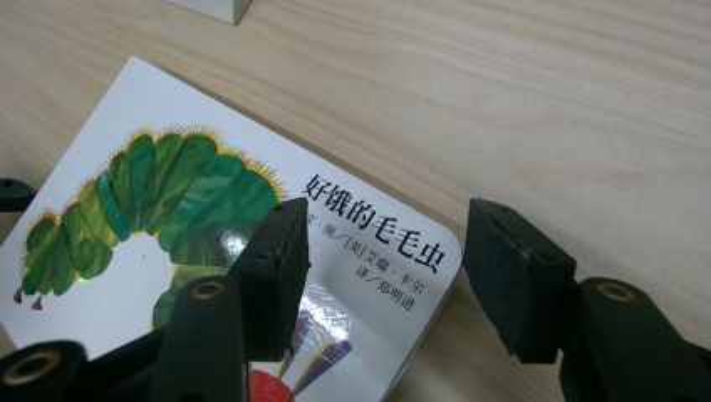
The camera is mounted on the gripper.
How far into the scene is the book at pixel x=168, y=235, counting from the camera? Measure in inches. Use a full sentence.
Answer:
From the lens, the book at pixel x=168, y=235 is about 6.4in away.
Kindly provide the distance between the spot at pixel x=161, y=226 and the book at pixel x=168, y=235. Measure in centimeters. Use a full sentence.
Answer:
A straight line from the spot at pixel x=161, y=226 to the book at pixel x=168, y=235 would be 0.6cm long.
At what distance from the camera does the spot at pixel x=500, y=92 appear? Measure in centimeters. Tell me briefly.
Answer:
The spot at pixel x=500, y=92 sits 13.5cm from the camera.
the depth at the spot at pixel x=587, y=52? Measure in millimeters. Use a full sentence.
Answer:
The spot at pixel x=587, y=52 appears at a camera distance of 129mm.
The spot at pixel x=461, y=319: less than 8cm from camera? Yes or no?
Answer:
no
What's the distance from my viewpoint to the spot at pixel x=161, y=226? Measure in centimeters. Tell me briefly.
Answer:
The depth of the spot at pixel x=161, y=226 is 16.5cm.
